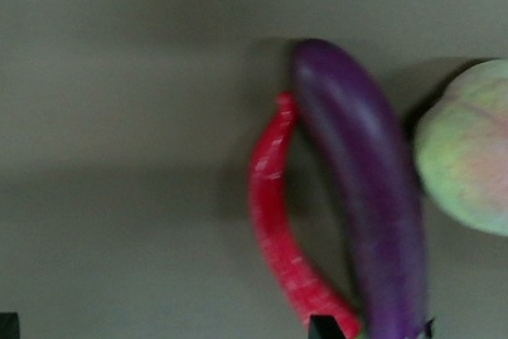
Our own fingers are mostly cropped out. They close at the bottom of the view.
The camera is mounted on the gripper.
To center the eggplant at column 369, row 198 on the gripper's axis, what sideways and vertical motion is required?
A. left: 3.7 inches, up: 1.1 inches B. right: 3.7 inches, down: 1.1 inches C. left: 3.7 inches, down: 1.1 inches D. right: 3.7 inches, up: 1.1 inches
D.
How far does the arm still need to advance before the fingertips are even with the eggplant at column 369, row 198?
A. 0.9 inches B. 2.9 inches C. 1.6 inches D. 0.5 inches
B.
